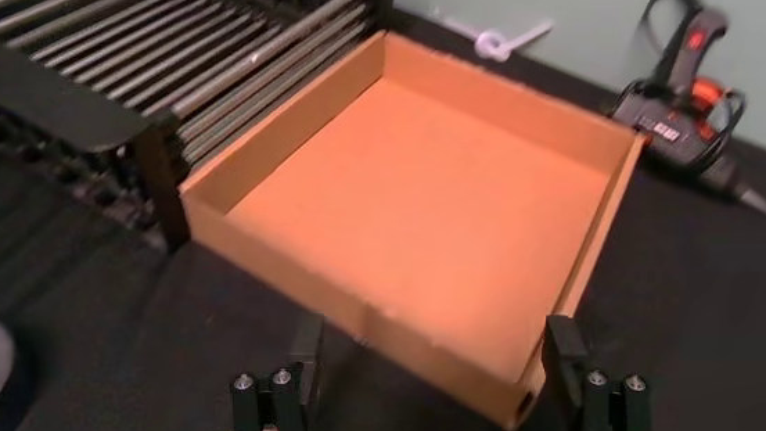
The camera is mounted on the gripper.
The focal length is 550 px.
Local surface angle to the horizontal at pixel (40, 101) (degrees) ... 2
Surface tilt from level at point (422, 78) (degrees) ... 87
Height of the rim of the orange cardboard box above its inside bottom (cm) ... 3.7
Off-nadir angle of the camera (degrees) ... 41
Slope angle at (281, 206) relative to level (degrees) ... 1
